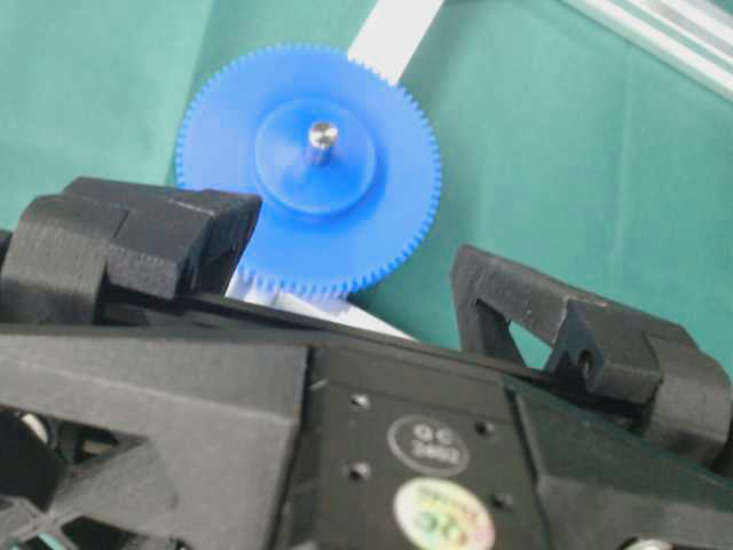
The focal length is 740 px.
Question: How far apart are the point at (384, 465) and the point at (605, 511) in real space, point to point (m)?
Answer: approx. 0.028 m

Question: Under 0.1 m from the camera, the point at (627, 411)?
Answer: no

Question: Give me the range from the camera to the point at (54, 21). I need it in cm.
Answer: approx. 39.5 cm

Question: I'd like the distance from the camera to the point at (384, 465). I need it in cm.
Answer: approx. 8.1 cm

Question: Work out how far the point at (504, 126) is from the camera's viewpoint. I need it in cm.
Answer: approx. 39.2 cm

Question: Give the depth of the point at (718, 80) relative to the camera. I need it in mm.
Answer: approx. 404 mm

